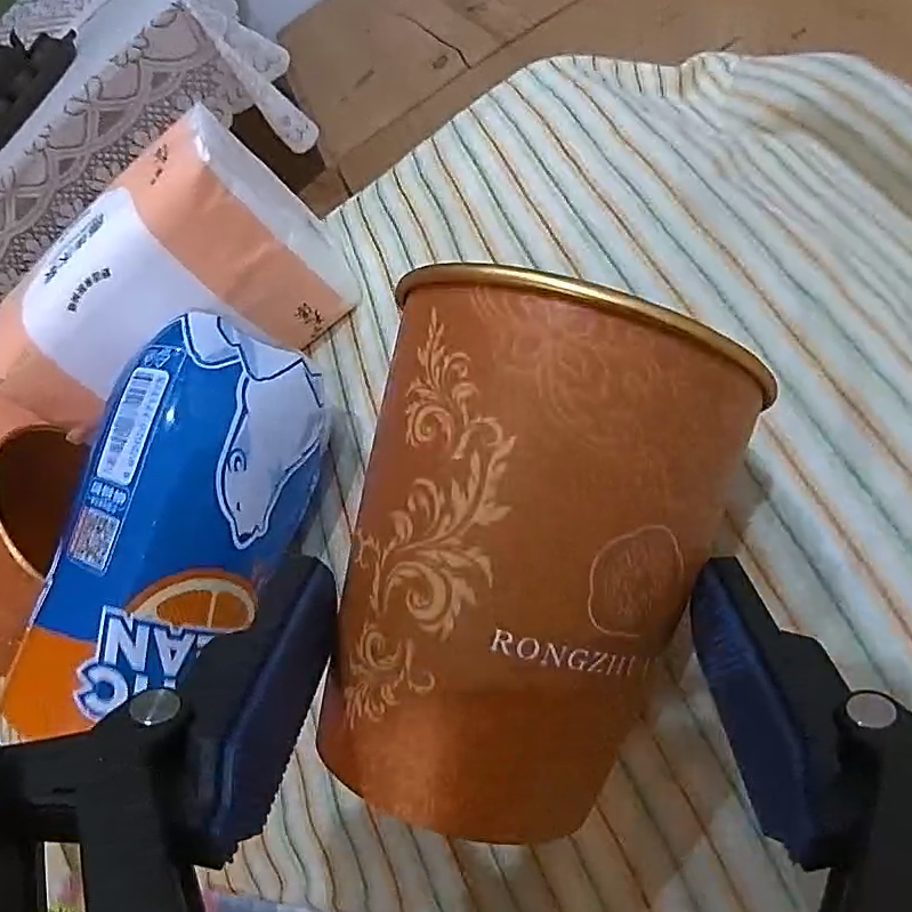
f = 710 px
| width of the orange cup near <561, 436> (inches) | 2.1 |
| camera-to-orange cup near <561, 436> distance (inches) | 3.7 |
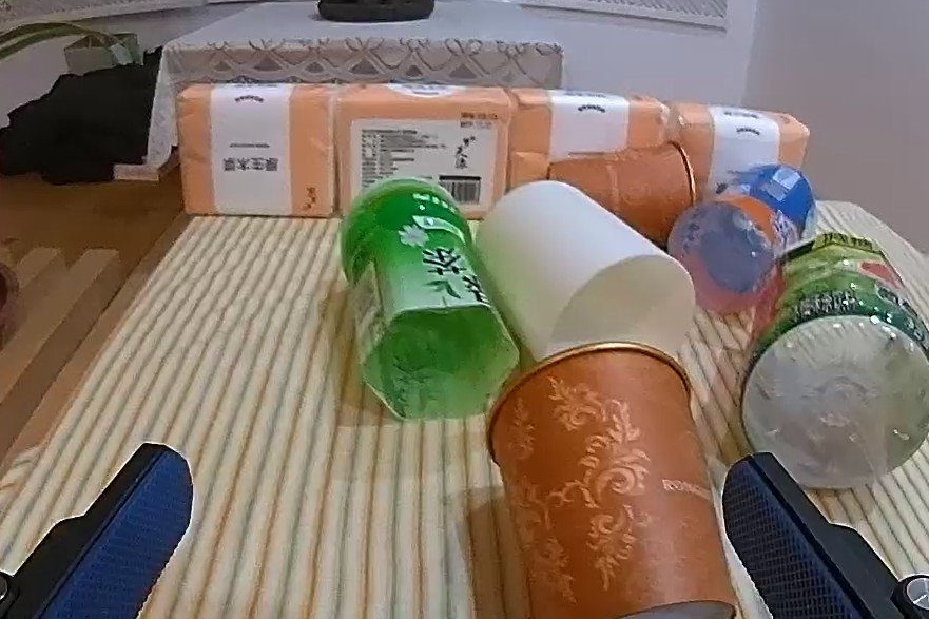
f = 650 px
| width of the green bottle near <434, 342> (inches) | 2.1 |
| camera-to-orange cup near <593, 432> distance (inches) | 6.9 |
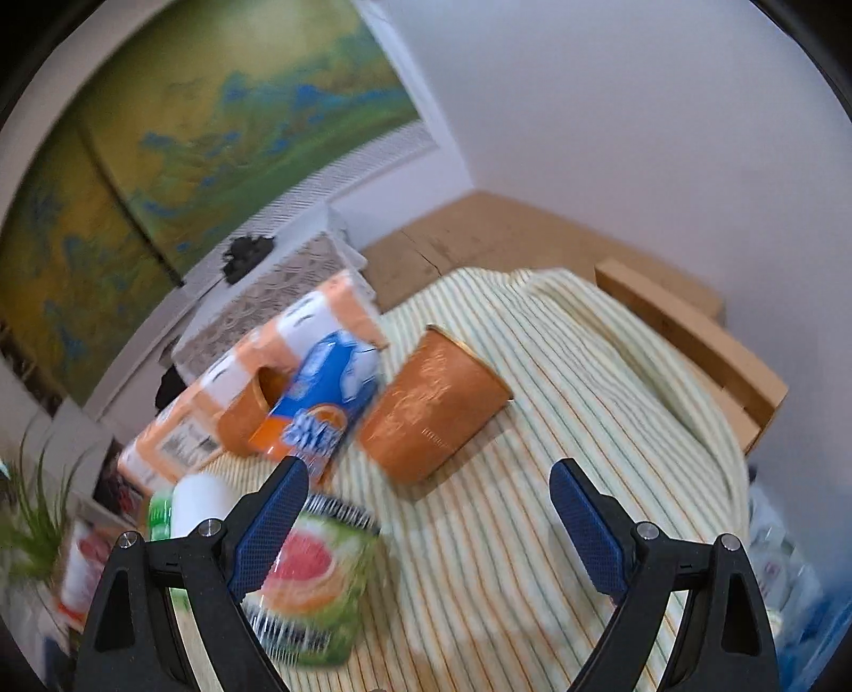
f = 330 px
| camera-to-orange cup near <445, 393> distance (inches) | 7.1 |
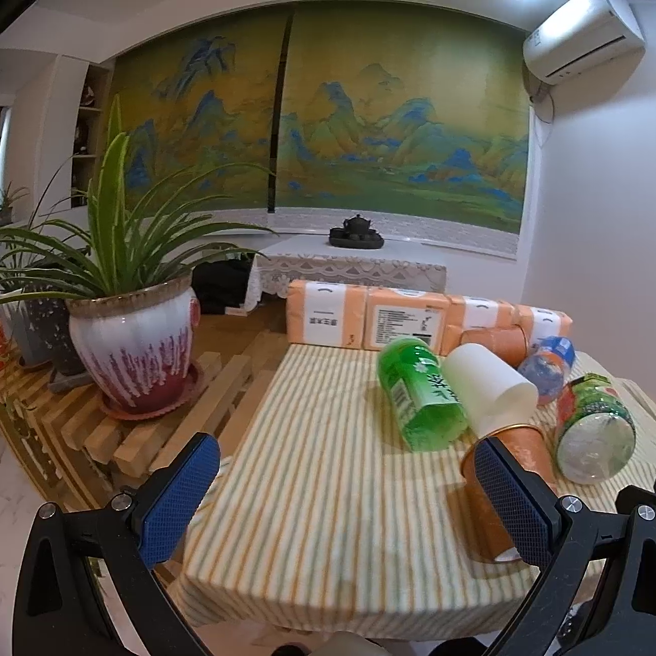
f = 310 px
| camera-to-green bottle near <428, 411> distance (inches) | 9.6 |
